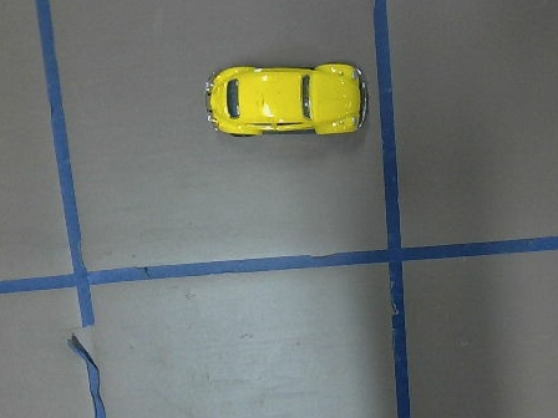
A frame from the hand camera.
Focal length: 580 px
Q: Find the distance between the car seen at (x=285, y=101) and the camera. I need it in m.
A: 0.397 m
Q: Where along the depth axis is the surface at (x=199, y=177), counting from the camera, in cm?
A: 44.4 cm
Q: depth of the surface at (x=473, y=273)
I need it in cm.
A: 43.0 cm
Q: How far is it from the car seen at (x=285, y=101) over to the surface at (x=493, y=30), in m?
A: 0.161 m
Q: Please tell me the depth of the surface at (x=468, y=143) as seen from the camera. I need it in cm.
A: 42.3 cm
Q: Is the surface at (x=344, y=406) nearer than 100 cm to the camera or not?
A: Yep
